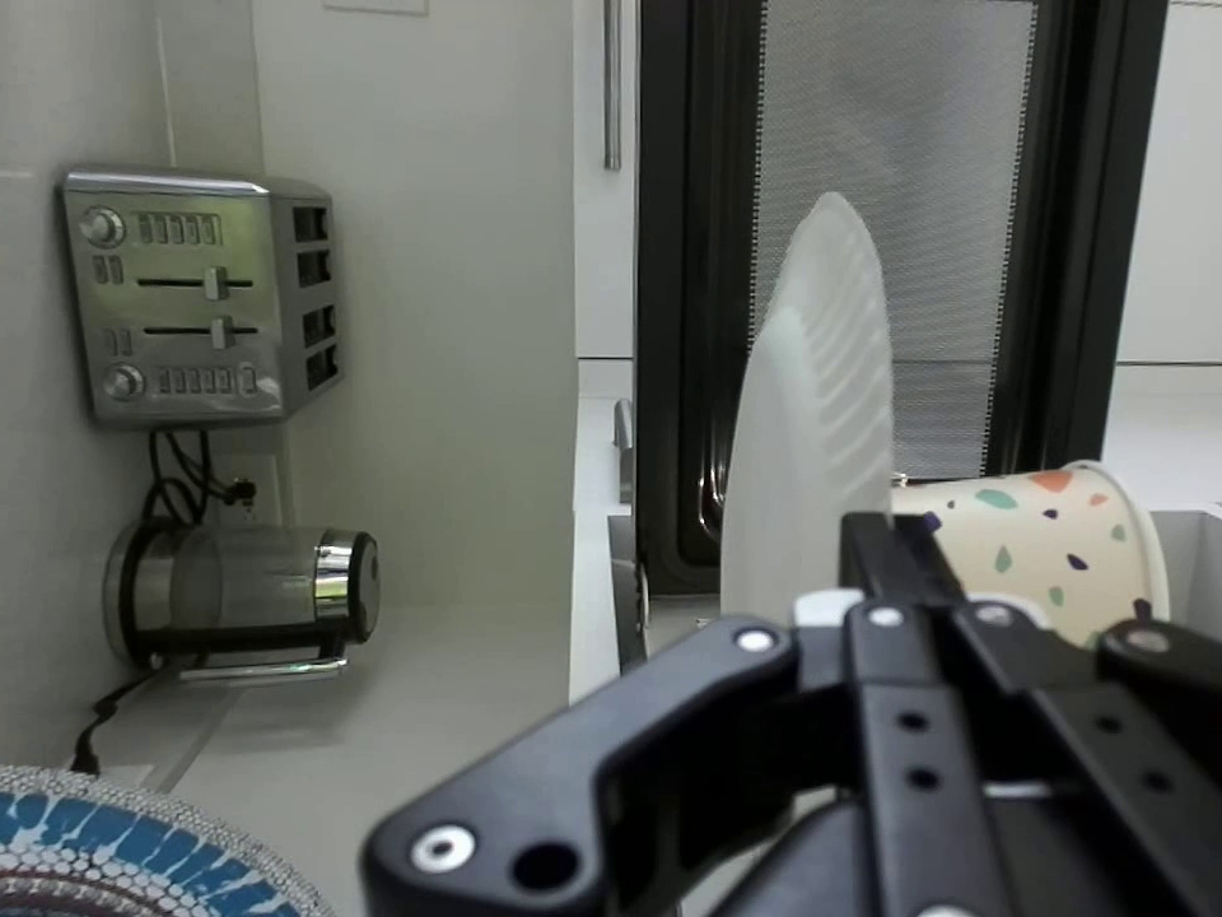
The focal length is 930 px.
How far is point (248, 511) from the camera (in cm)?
122.9
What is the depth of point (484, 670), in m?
1.16
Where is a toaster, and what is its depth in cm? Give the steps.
Position in the image: (210, 320)
Endpoints: (196, 172), (211, 424)
Apparent size = √((211 - 196)² + (424 - 172)²) = 252 px
Physical size ≈ 24.3 cm
Depth = focal length × physical size / apparent size = 930 × 24.3 / 252 = 89.7 cm
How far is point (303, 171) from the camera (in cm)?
116.5
